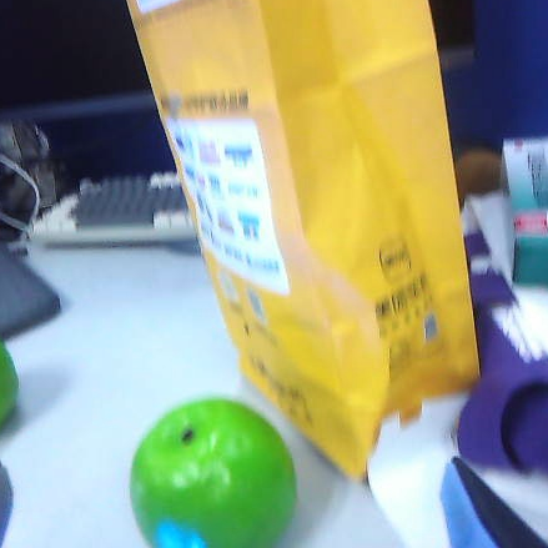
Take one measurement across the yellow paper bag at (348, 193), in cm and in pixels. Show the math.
Actual span ≈ 15.3 cm
Edge pixels: (197, 229), (452, 169)
Span in pixels = √((452 - 197)² + (229 - 169)²) = 262 px
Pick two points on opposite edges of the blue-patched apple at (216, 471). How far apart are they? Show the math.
Actual span ≈ 7.9 cm
Edge pixels: (131, 471), (293, 471)
Span in pixels = 293 - 131 = 162 px
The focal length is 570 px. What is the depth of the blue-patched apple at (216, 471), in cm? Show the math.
Distance = focal length × actual span / span in pixels = 570 × 7.9 / 162 = 27.8 cm
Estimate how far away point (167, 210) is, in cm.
70.2
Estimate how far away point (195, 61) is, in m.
0.27
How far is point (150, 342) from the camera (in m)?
0.50
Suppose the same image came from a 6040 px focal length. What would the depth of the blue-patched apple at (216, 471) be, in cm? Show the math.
Distance = focal length × actual span / span in pixels = 6040 × 7.9 / 162 = 294.5 cm
